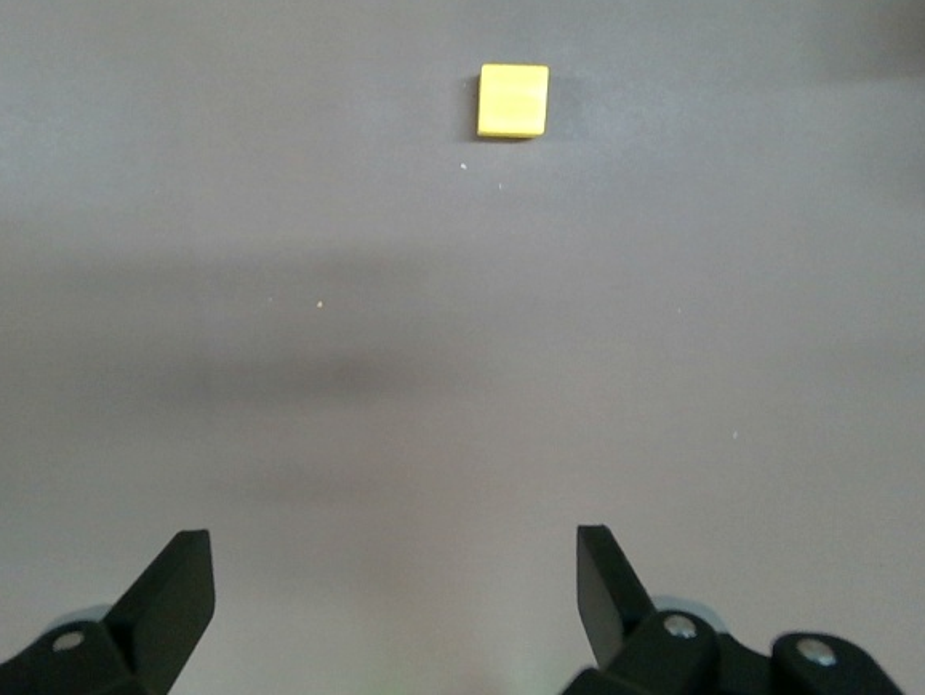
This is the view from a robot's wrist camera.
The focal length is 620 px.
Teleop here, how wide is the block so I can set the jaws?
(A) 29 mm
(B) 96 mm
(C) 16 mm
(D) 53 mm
(D)
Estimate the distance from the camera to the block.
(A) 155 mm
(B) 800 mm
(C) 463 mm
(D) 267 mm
(C)
